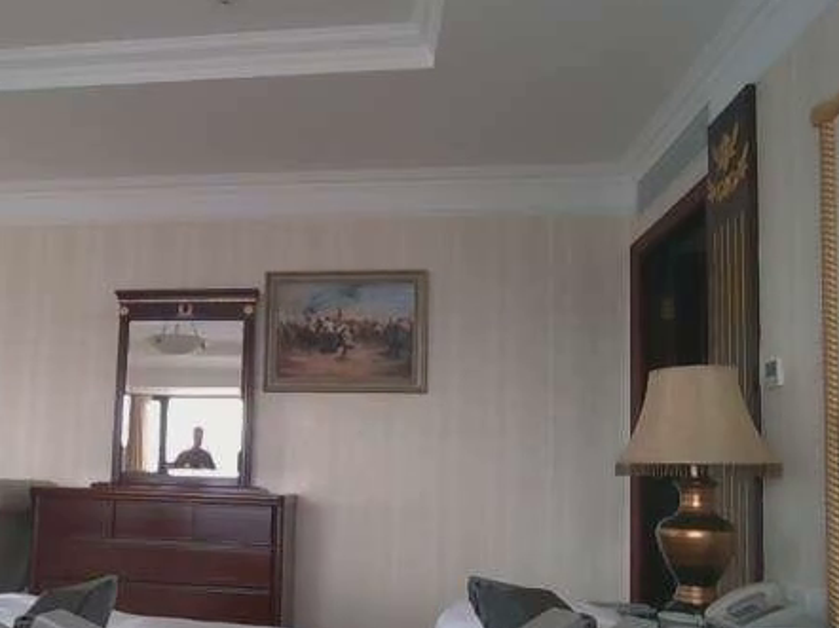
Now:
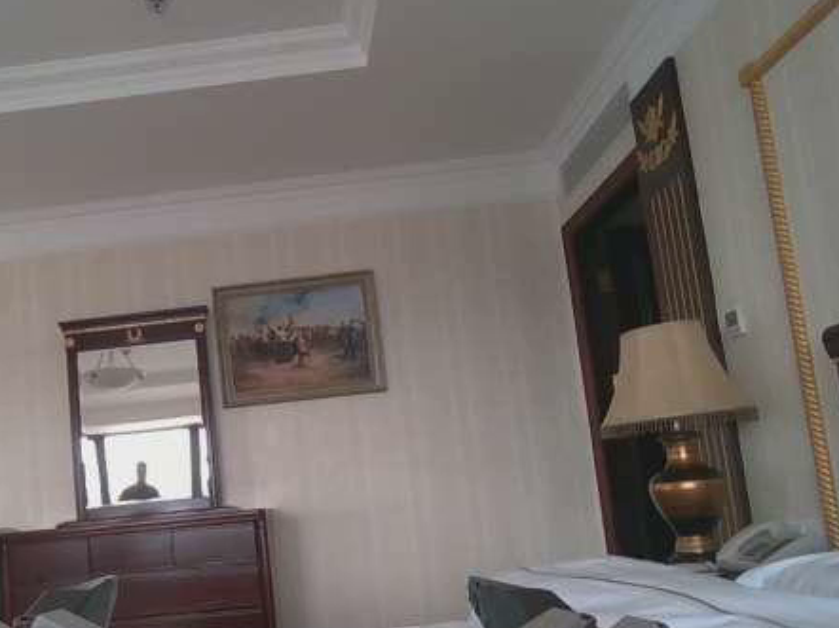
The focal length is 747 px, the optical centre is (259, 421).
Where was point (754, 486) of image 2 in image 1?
[769, 544]
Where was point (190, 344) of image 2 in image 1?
[239, 325]
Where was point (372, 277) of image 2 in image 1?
[427, 278]
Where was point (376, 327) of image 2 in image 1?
[424, 328]
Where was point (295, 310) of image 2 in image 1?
[345, 302]
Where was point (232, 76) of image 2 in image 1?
[297, 68]
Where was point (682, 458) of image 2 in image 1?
[694, 505]
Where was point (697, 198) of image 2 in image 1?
[757, 237]
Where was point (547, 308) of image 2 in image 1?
[604, 328]
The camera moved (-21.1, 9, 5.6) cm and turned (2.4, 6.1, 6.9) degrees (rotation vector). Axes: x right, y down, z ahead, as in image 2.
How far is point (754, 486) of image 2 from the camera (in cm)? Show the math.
In image 1: (769, 544)
Lens distortion: small
Corrected for the turn = (769, 544) rotated by (-2.4, -6.1, -6.9) degrees = (675, 513)
Shift in x = 675 - 754 = -79 px
Pixels from centre = 675 - 259 = 416 px
Depth = (focal length · move right - pixels from centre · move ahead) / shift = (747 · (-21.1) - 416 · 5.6) / (-79) = (-15761.7 - 2329.6) / (-79) = -18091.3 / (-79) = 229.0 cm
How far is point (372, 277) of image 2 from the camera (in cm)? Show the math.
In image 1: (427, 278)
Lens distortion: small
Corrected for the turn = (427, 278) rotated by (-2.4, -6.1, -6.9) degrees = (328, 298)
Shift in x = 328 - 372 = -44 px
Pixels from centre = 328 - 259 = 69 px
Depth = (focal length · move right - pixels from centre · move ahead) / shift = (747 · (-21.1) - 69 · 5.6) / (-44) = (-15761.7 - 386.4) / (-44) = -16148.1 / (-44) = 367.0 cm
